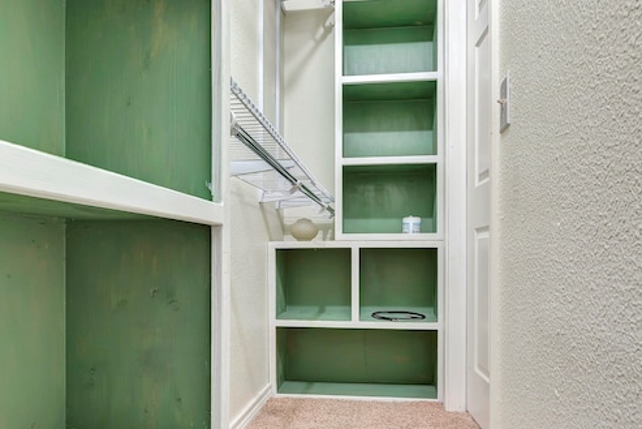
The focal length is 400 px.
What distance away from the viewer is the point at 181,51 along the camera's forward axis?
0.71 m

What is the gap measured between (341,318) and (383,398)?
0.39 metres

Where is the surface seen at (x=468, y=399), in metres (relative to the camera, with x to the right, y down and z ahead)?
(0.60, 0.75, 1.56)

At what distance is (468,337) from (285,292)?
0.92 metres

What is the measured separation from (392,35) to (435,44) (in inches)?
9.8

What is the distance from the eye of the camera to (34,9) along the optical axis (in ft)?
2.26

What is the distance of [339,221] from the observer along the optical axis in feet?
5.99

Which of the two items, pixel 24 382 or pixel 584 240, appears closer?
pixel 584 240

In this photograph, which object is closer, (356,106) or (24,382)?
(24,382)

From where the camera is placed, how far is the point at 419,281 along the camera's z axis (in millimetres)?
1982

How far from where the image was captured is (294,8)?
7.15 ft

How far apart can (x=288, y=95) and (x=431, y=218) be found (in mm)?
989

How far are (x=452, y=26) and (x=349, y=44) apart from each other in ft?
1.91

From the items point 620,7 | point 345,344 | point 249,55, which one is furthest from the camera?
point 345,344

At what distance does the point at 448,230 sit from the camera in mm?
1636

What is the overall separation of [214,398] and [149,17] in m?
0.65

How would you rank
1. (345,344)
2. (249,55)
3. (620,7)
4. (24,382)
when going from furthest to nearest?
1. (345,344)
2. (249,55)
3. (24,382)
4. (620,7)

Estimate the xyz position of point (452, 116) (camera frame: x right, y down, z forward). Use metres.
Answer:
(0.56, -0.41, 1.69)

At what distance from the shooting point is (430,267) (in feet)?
6.49

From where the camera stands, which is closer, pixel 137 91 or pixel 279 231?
pixel 137 91

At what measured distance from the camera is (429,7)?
188 centimetres

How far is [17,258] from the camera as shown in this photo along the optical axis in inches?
25.0

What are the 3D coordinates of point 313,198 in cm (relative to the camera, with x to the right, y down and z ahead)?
(-3, -6, 162)
